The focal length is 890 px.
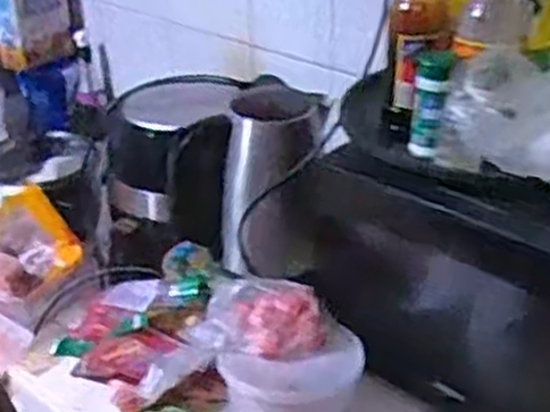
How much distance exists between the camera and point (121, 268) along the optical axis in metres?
1.338

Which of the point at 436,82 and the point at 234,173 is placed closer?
the point at 436,82

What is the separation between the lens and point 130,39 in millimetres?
1706

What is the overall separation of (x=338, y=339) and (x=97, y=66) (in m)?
1.016

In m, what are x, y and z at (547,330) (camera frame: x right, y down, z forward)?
(0.285, 0.134, 0.992)

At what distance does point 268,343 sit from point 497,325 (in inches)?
10.56

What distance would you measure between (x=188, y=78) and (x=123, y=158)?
18.8 cm

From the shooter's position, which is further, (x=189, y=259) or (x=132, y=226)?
(x=132, y=226)

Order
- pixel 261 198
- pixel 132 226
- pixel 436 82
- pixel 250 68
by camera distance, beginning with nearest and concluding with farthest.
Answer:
1. pixel 436 82
2. pixel 261 198
3. pixel 132 226
4. pixel 250 68

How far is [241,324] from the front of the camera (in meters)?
0.938

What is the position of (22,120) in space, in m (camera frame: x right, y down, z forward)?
(-0.508, -0.174, 1.753)

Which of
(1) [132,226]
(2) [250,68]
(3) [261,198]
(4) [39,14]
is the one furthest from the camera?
(4) [39,14]

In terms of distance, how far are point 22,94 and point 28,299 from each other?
0.554 metres

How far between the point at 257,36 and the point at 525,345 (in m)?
0.675

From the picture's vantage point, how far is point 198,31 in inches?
60.68

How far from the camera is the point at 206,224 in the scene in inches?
47.94

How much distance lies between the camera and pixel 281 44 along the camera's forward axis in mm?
1421

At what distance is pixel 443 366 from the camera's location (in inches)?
41.25

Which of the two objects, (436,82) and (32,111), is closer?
(436,82)

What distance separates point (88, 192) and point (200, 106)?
9.07 inches

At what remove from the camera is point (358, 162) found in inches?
39.90

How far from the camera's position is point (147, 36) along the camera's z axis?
1664 millimetres

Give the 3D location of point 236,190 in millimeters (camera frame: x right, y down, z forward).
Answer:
(-49, -20, 1141)
